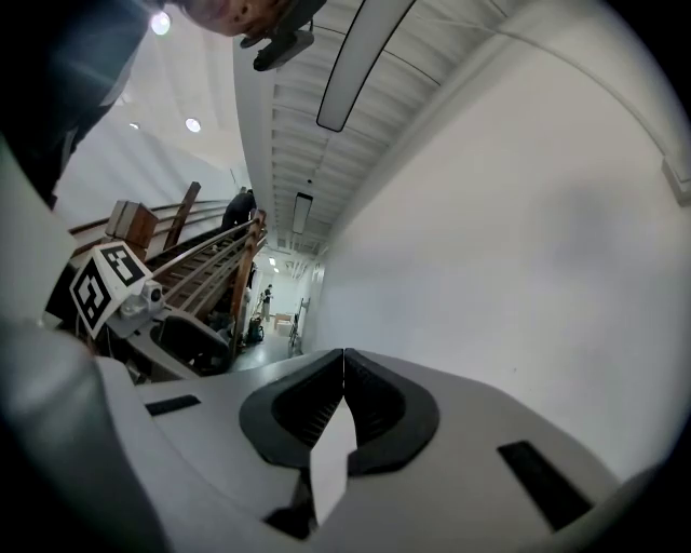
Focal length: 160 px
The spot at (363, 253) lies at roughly 5 feet from the camera.
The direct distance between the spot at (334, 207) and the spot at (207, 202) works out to 10 feet.
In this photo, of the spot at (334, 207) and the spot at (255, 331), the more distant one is the spot at (255, 331).
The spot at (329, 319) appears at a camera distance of 6 feet.
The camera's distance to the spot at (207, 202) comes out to 9 feet.
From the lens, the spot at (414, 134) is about 3 feet away.
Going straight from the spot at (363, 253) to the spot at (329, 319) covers 3 feet.
